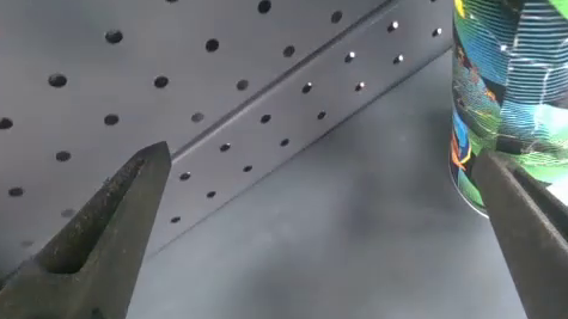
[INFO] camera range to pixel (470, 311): 162mm.
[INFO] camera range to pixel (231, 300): 195mm.
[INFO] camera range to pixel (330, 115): 216mm.
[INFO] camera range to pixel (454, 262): 174mm.
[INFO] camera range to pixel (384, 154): 209mm.
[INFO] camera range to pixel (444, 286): 170mm.
